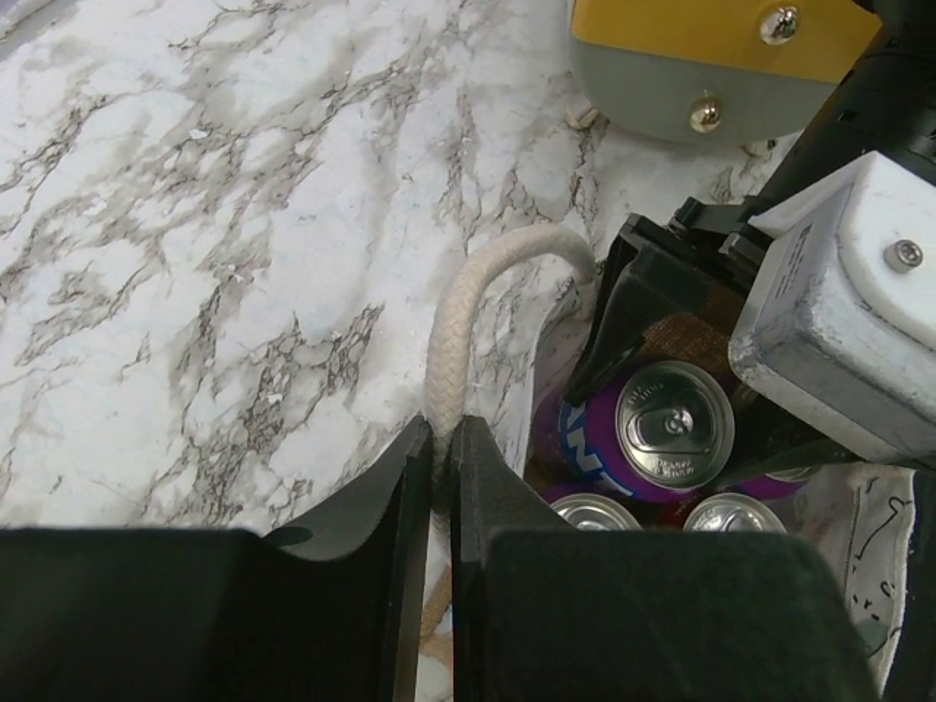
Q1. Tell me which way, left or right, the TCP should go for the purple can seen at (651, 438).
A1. My answer: right.

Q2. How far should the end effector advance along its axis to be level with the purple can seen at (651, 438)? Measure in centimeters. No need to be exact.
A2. Looks like 5 cm.

